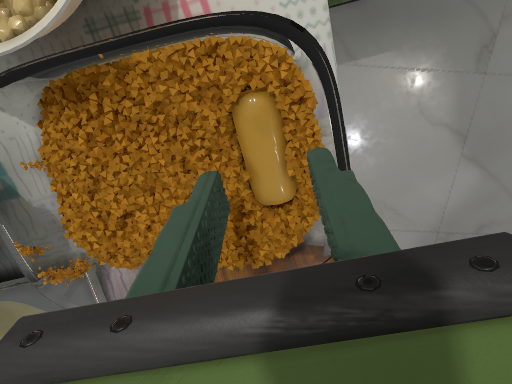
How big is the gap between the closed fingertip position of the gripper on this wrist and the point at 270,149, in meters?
0.04

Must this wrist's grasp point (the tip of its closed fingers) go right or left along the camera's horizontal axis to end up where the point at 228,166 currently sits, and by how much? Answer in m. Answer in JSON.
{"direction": "left", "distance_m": 0.024}

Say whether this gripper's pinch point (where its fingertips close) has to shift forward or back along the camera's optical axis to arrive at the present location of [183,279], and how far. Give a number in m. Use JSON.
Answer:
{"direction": "back", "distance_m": 0.081}

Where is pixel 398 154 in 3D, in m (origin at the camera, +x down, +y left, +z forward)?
(-0.111, -0.421, 1.039)

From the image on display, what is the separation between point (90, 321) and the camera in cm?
7.6

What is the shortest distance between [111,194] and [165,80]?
81 millimetres

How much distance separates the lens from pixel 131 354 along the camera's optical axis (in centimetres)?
6.4

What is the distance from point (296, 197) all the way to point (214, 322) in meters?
0.18

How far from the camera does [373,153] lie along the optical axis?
1.04 m

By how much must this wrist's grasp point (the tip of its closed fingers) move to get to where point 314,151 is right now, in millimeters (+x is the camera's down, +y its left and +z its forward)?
(-14, -23, -14)

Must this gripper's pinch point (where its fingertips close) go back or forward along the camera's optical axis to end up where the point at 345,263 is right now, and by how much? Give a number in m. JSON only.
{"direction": "back", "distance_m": 0.112}

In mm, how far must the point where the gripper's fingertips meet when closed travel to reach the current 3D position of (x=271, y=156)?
39

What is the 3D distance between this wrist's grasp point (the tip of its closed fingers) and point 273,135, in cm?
4.2

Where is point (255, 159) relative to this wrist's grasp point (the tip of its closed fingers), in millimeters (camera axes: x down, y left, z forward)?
(-15, 6, 37)

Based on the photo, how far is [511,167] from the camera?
1062 millimetres

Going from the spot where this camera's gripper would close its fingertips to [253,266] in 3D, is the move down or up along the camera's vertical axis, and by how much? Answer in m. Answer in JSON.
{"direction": "down", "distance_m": 0.057}

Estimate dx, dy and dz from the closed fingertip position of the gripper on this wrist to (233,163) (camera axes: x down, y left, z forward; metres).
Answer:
(-0.013, 0.020, 0.043)

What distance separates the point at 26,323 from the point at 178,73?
0.15 meters

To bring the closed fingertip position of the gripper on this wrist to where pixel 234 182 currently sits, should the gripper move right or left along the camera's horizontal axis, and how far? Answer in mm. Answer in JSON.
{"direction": "left", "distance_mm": 20}

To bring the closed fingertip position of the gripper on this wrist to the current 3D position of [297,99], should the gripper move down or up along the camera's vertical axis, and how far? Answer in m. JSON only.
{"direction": "up", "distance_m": 0.048}
